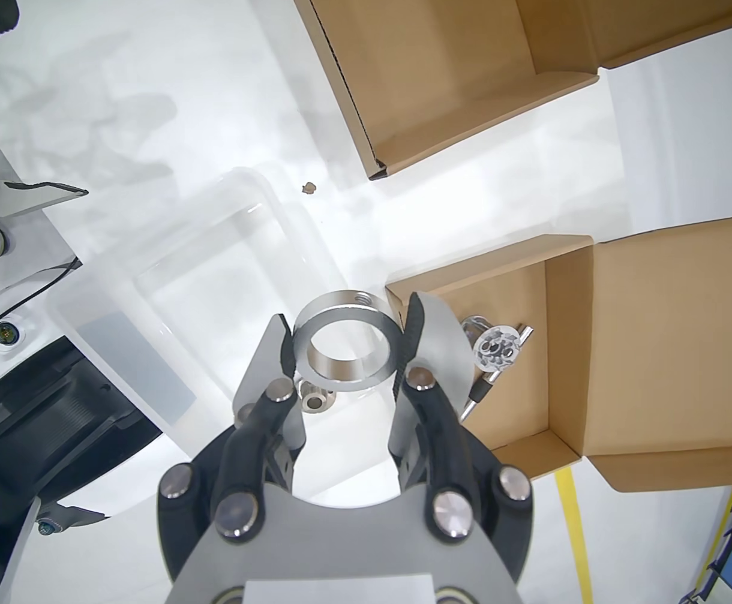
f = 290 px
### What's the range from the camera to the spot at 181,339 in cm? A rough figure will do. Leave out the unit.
33

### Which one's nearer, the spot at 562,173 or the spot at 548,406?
spot at 562,173

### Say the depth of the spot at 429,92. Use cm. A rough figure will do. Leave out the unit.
28

